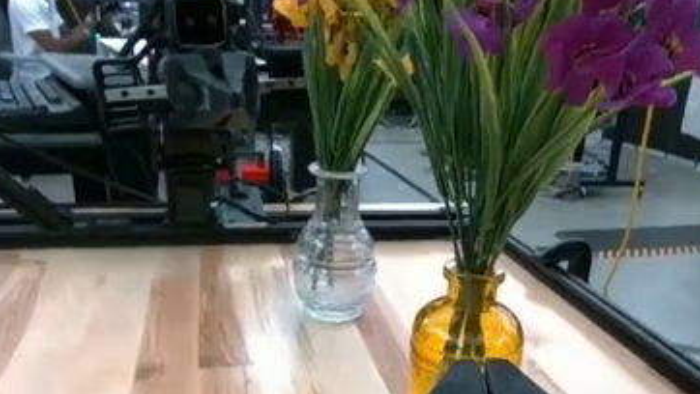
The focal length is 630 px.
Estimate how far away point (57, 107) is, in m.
1.031
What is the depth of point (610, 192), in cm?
486.8
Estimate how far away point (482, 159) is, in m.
0.290
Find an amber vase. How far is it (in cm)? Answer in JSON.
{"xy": [466, 329], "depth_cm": 33.5}
